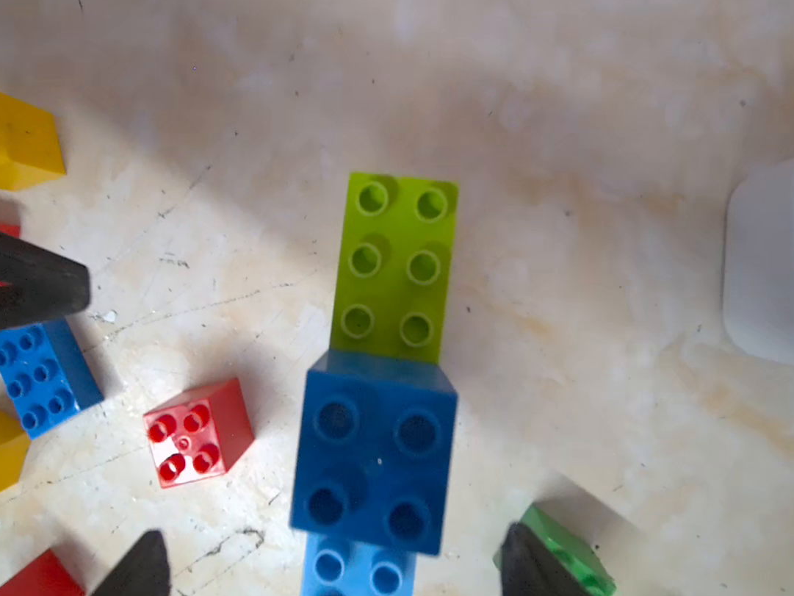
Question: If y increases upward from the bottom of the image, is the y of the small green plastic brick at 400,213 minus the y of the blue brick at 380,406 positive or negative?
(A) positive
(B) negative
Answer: A

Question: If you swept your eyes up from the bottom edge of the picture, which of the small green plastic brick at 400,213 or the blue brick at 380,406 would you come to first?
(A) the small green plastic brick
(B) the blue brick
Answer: B

